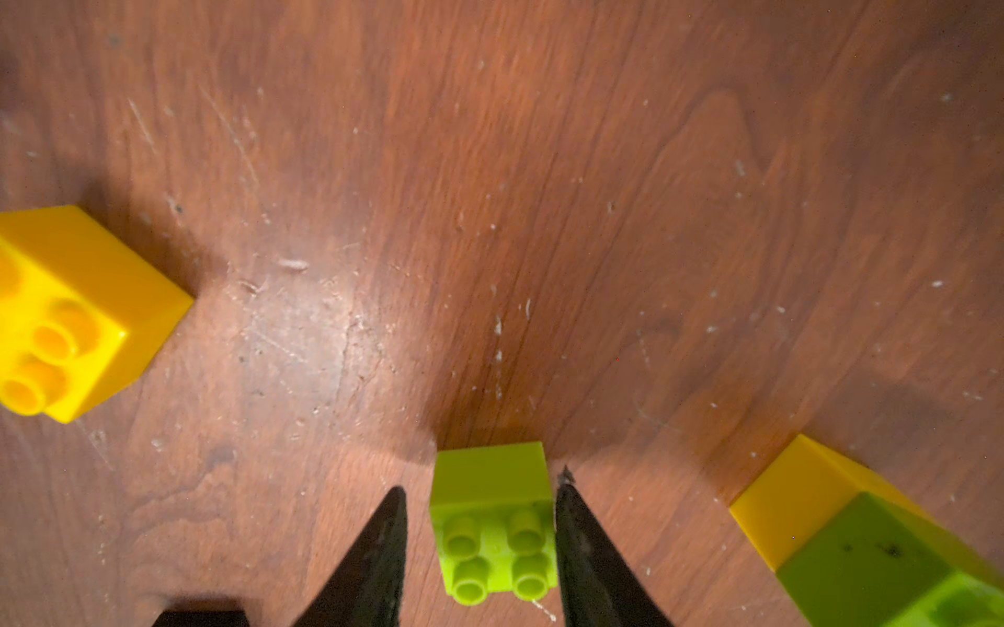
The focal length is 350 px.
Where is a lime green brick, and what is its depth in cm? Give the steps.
Location: (494, 521)
Edges: (434, 531), (554, 520)
Size in pixels = √((554 − 434)² + (531 − 520)²) = 121 px
Actual size ≈ 3.0 cm
Distance from the camera = focal length × actual size ÷ size in pixels = 350 × 3.0 ÷ 121 = 8.7 cm
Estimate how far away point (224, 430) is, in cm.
10.1
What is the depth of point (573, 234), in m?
0.083
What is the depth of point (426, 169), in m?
0.078
